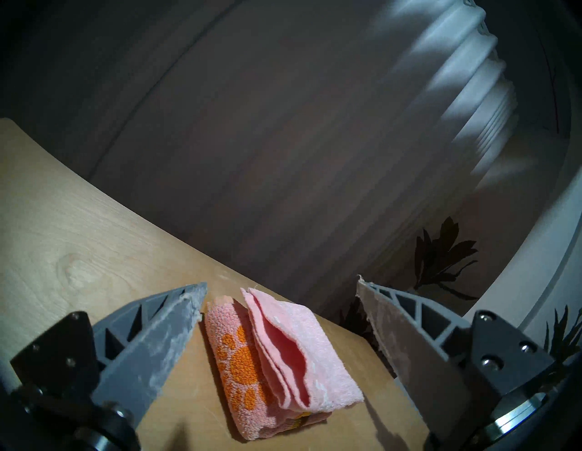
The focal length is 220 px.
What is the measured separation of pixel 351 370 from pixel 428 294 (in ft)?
3.38

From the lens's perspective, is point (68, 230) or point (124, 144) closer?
point (68, 230)

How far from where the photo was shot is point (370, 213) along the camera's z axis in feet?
4.07

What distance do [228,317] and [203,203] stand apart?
0.74 meters

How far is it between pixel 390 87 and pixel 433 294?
1.19m

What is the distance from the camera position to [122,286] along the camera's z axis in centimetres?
23.3

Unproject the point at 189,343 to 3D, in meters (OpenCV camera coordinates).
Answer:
(-0.116, 0.142, 0.248)

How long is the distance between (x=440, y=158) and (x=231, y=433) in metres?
1.60

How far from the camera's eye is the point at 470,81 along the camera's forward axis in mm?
1122

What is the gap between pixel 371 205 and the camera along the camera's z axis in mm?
1222

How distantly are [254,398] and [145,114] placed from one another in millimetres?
880

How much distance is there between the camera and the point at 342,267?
53.40 inches

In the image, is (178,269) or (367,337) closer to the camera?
(178,269)

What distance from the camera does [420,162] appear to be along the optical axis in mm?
1219

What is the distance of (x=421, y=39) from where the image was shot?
2.989 feet

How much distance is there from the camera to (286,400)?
0.637 feet

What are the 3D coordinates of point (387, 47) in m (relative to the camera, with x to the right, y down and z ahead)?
(0.461, -0.809, 0.881)

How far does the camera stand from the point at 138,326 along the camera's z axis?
7.3cm

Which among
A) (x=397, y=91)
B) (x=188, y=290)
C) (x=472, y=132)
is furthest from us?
(x=472, y=132)

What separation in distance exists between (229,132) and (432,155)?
1.17 metres

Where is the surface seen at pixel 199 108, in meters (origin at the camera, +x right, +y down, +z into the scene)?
(-0.315, -0.417, 0.760)

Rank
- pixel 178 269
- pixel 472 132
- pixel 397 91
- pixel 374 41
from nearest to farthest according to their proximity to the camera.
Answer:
pixel 178 269 < pixel 374 41 < pixel 397 91 < pixel 472 132

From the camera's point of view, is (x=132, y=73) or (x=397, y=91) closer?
(x=132, y=73)
